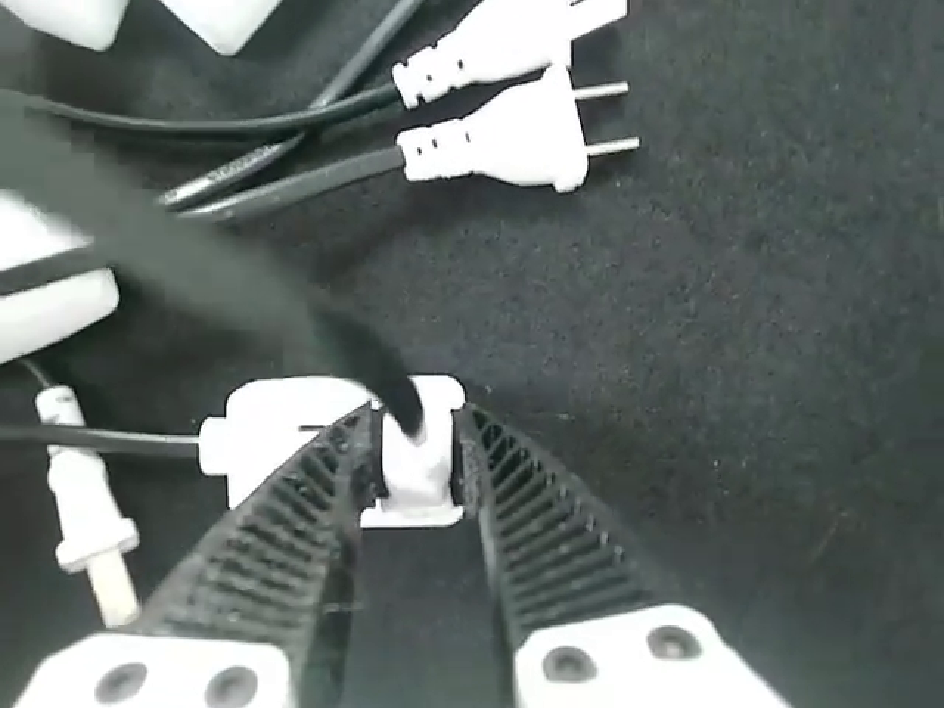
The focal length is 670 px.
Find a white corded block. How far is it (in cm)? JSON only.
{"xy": [86, 22], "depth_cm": 14.0}
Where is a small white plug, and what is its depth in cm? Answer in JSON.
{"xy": [522, 140], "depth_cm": 13.6}
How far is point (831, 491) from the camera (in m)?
0.151
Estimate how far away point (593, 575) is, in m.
0.088
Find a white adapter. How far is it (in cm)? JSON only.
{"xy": [44, 316], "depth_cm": 13.6}
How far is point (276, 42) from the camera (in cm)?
14.7
